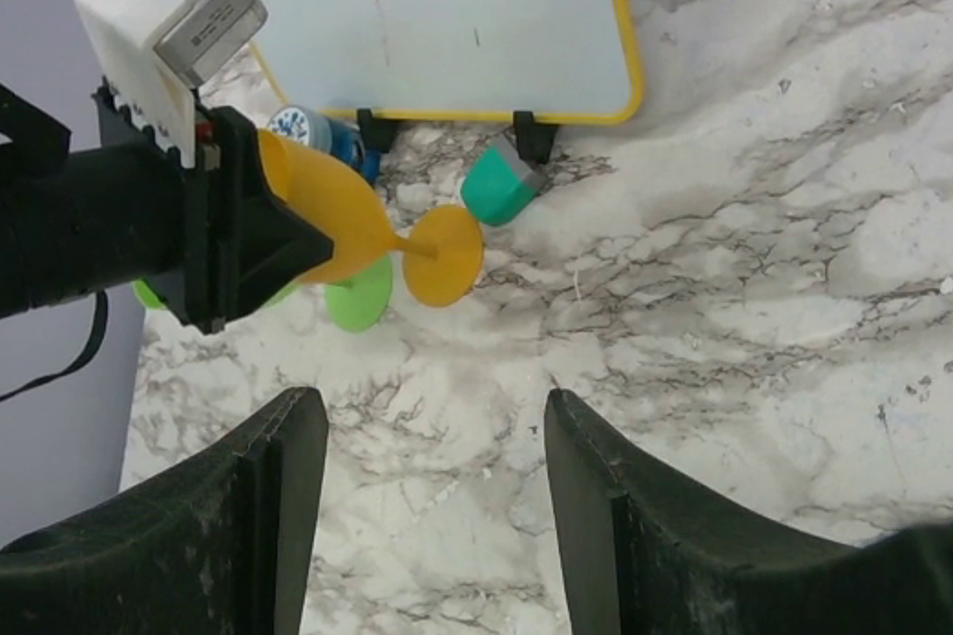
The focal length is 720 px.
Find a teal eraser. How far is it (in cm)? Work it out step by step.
Location: (499, 187)
Edge pixels: (473, 213), (522, 161)
Apparent size = sqrt((522 - 473)^2 + (213 - 161)^2) = 71 px
Real size: about 4.7 cm
Depth = focal length * real size / apparent size = 720 * 4.7 / 71 = 47.7 cm
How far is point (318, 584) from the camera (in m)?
0.558
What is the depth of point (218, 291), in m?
0.318
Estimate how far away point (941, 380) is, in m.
0.322
